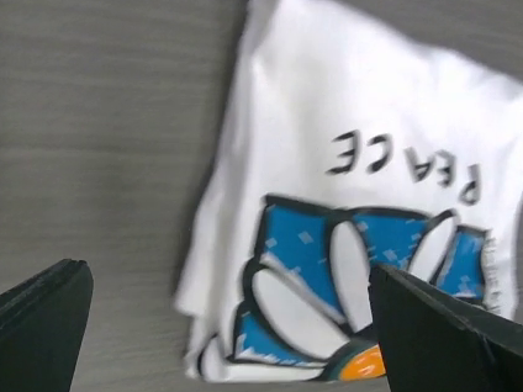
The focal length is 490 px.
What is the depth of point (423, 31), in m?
0.338
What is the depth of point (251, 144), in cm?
24.9
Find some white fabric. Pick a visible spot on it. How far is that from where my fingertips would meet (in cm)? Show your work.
Where the fingertips would meet: pixel (229, 272), depth ≈ 14.9 cm
White fabric: pixel (375, 146), depth ≈ 28.5 cm
Forward = object depth − fingertip depth = 28.5 − 14.9 = 13.6 cm
Right of the fingertips ≈ 8.3 cm
Down from the fingertips ≈ -5.8 cm
Straight-line distance = √(forward² + right² + down²) = √(13.6² + 8.3² + (-5.8)²) = 17.0 cm
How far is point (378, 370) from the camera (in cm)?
30.1
